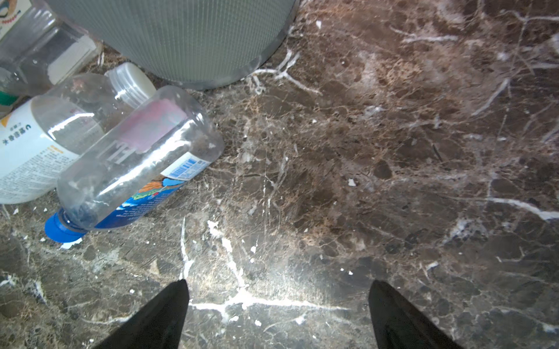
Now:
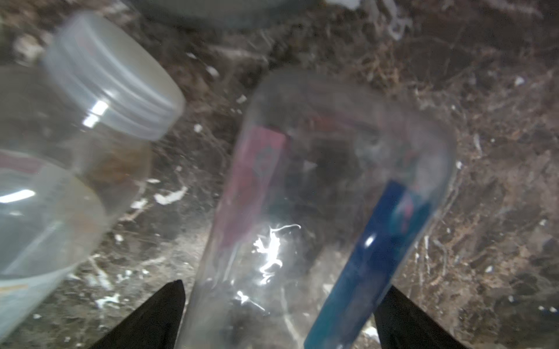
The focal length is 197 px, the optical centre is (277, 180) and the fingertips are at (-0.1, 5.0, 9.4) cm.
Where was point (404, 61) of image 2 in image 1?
[261, 104]
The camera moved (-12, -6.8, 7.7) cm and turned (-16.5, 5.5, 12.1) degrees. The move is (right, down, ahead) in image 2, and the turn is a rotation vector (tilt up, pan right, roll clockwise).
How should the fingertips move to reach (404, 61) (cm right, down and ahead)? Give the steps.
In image 1: (261, 104)
Lens distortion: small
Without the rotation = (261, 104) rotated by (16.5, -5.5, -12.1) degrees = (212, 35)
Disparity in x = 212 - 404 = -192 px
Pixels from centre = 212 - 277 = -65 px
Depth = (focal length × move right - pixels from centre × move ahead) / disparity = (197 × (-12) - (-65) × 7.7) / (-192) = (-2364 - (-500.5)) / (-192) = -1863.5 / (-192) = 9.7 cm
Right of the camera ≈ 6.3 cm
Down from the camera ≈ -5.5 cm
Offset = (right, down, depth) - fingertips = (6.3, -5.5, 9.7) - (-0.1, 5.0, 9.4) = (6.4, -10.5, 0.3) cm
Between the fingers? no
